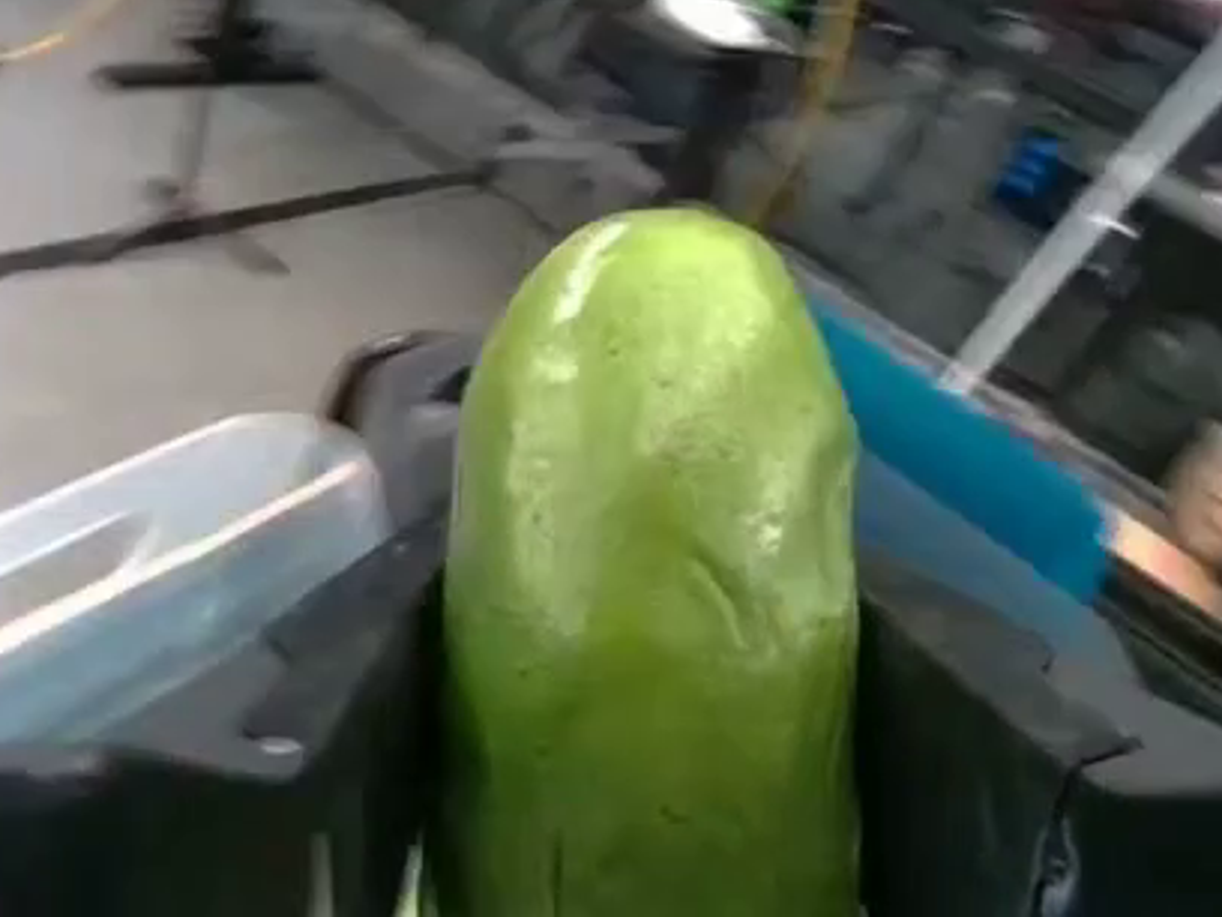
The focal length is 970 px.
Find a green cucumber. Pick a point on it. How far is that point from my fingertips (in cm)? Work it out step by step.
Where the fingertips would meet: pixel (604, 557), depth ≈ 11.0 cm
Green cucumber: pixel (657, 558), depth ≈ 7.4 cm
Ahead = object depth - fingertip depth = 7.4 - 11.0 = -3.6 cm
Right of the fingertips ≈ 0.1 cm
Down from the fingertips ≈ -0.6 cm
Total distance = √(ahead² + right² + down²) = √((-3.6)² + 0.1² + (-0.6)²) = 3.7 cm
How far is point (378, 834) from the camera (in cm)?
7.4
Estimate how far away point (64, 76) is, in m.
2.467
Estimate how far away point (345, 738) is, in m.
0.066
